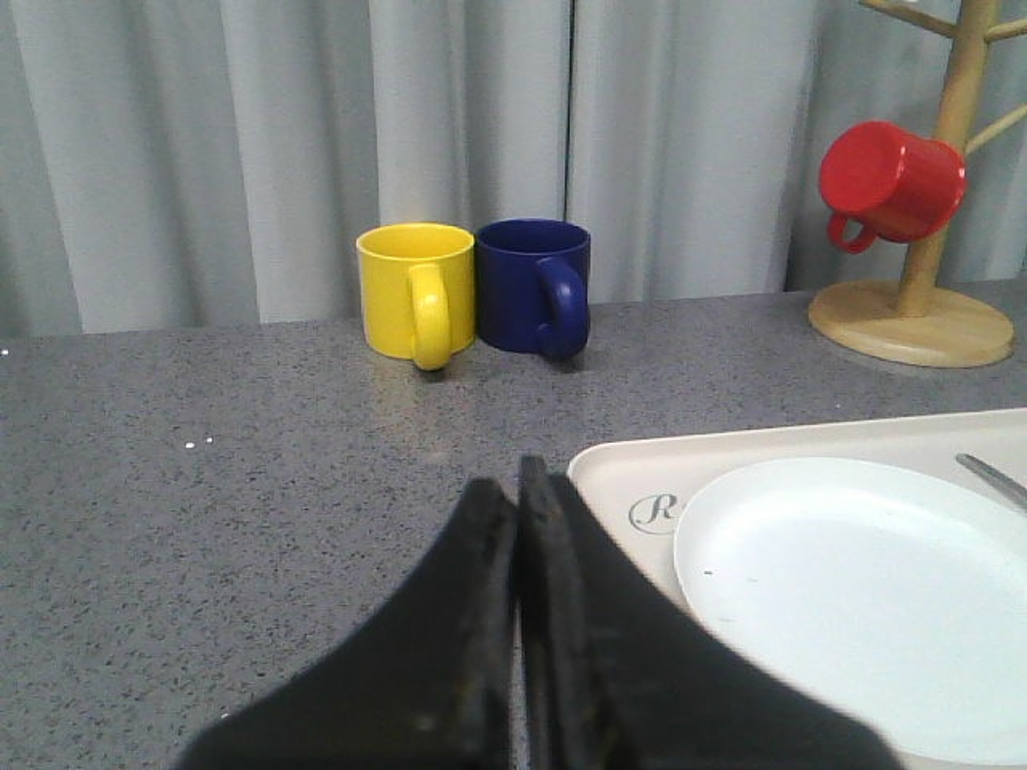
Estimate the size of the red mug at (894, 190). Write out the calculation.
Real size ≈ 8.5 cm
Endpoints: (882, 122), (904, 240)
Size in the image = √((904 - 882)² + (240 - 122)²) = 120 px
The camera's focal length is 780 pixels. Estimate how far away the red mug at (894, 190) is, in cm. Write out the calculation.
Distance from the camera = focal length × real size / size in the image = 780 × 8.5 / 120 = 55.2 cm
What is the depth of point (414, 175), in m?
0.618
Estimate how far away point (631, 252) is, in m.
0.684
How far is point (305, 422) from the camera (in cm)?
50.8
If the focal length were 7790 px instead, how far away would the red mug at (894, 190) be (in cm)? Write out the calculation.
Distance from the camera = focal length × real size / size in the image = 7790 × 8.5 / 120 = 551.8 cm
